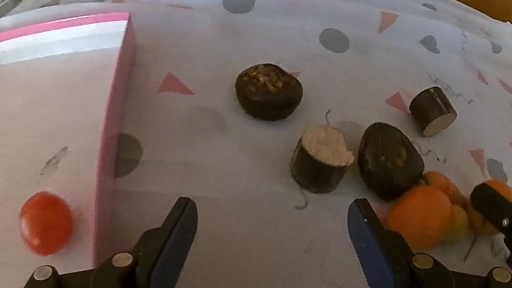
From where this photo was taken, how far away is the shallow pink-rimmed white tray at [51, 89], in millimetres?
Looks like 164 millimetres.

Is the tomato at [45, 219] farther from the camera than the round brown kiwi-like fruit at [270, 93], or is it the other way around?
I think the round brown kiwi-like fruit.

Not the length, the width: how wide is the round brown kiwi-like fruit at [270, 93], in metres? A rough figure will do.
0.04 metres

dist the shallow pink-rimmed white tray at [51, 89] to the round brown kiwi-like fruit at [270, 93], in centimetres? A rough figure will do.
Straight line: 16 centimetres.

